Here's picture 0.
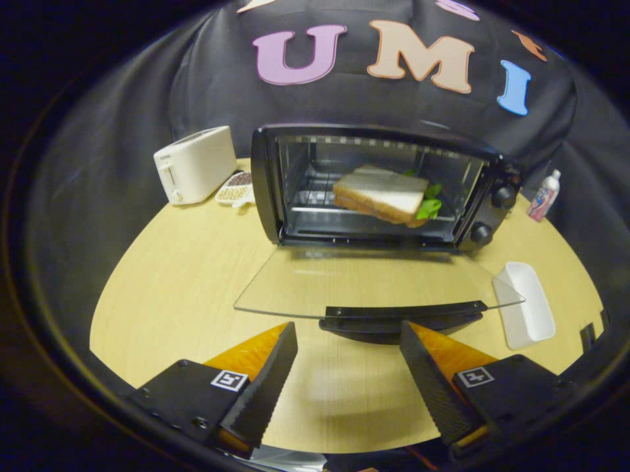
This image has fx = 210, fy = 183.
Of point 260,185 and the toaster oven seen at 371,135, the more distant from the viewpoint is point 260,185.
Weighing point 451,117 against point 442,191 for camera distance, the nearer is point 442,191.
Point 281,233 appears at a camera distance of 0.281 m.
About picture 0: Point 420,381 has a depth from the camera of 0.080 m.
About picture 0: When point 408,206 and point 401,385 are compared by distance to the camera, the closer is point 401,385.
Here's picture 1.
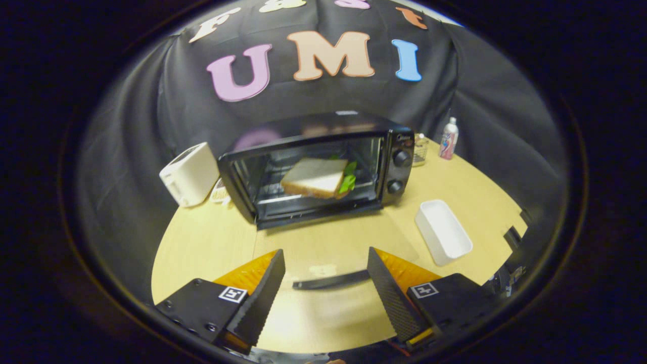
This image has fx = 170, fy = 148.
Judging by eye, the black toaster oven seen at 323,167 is 0.310 m from the camera.
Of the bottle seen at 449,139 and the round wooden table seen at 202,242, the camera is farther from the bottle.
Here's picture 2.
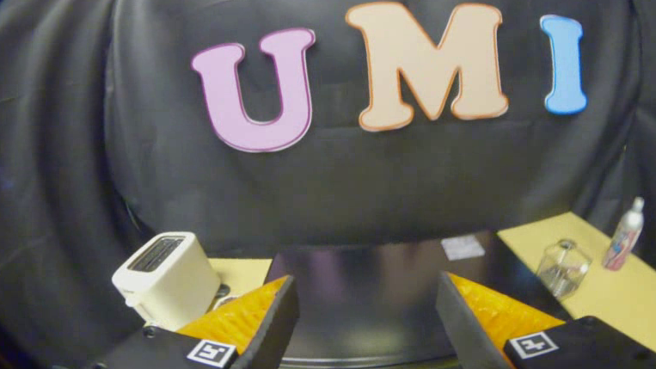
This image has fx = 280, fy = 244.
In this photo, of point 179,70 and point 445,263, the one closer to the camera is point 445,263.
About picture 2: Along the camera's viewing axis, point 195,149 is 0.658 m out.
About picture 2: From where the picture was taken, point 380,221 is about 0.682 m away.
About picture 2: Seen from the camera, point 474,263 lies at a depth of 0.295 m.
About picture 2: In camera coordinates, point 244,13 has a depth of 0.509 m.
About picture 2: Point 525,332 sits 0.069 m from the camera.
